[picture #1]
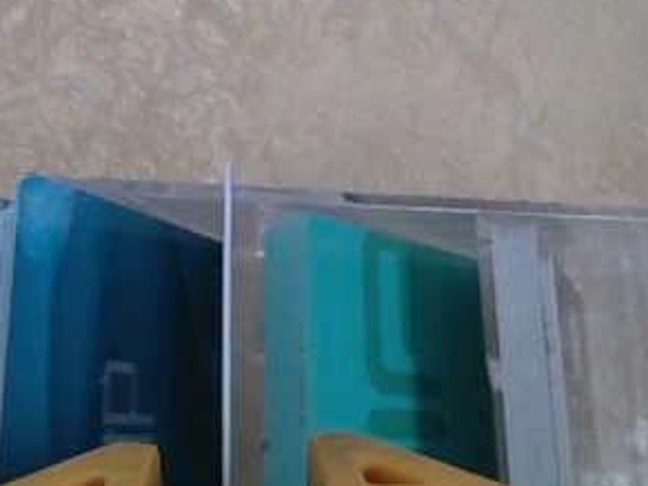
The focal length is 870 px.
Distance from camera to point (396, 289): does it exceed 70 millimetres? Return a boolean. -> True
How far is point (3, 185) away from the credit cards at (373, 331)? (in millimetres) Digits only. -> 95
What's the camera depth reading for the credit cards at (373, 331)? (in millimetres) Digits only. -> 129
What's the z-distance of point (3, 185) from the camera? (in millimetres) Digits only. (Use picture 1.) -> 180
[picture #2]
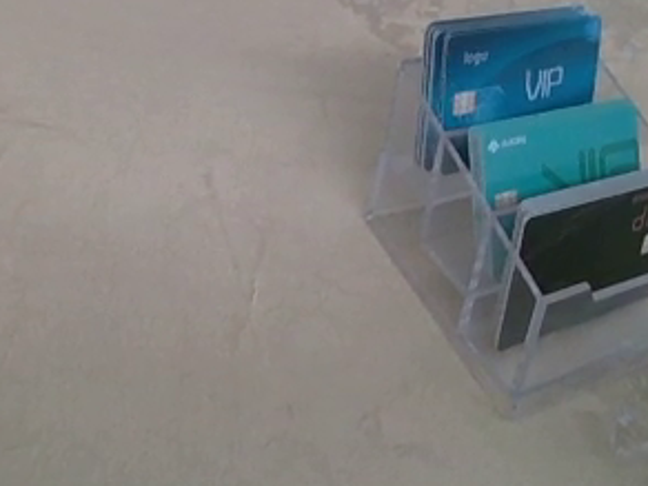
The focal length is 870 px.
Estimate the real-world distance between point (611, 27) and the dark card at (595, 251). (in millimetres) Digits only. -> 248
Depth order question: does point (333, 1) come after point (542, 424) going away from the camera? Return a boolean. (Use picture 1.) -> True
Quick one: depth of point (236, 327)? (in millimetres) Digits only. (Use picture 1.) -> 123
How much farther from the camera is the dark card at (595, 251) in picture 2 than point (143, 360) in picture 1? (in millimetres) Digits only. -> 212
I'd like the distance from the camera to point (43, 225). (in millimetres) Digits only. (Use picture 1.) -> 103
